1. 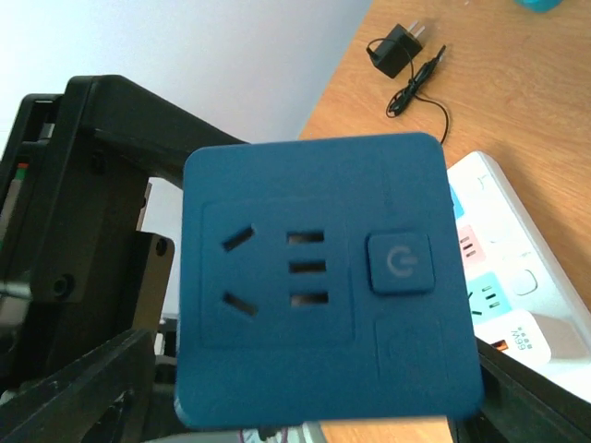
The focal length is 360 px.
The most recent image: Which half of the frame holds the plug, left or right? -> Right
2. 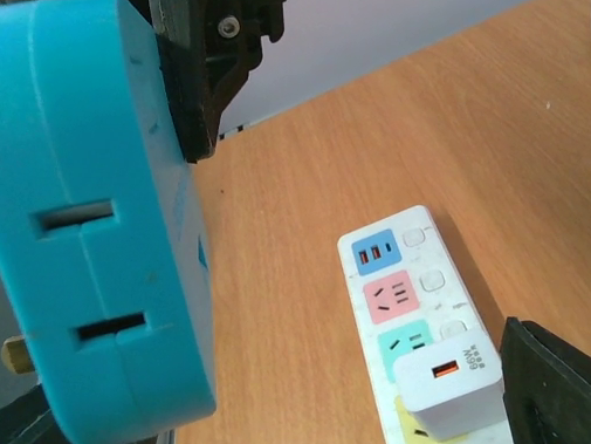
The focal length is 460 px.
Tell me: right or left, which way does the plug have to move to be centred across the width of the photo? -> Left
